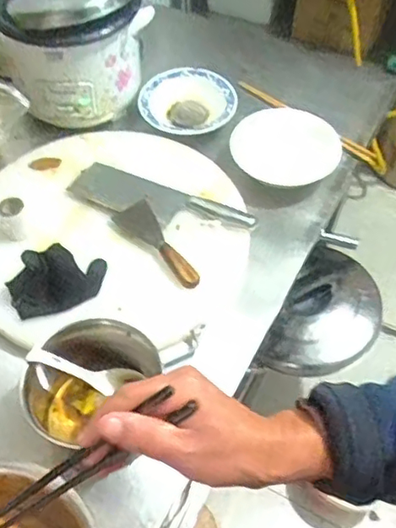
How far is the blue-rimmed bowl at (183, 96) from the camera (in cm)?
100.0
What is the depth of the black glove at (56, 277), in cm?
76.6
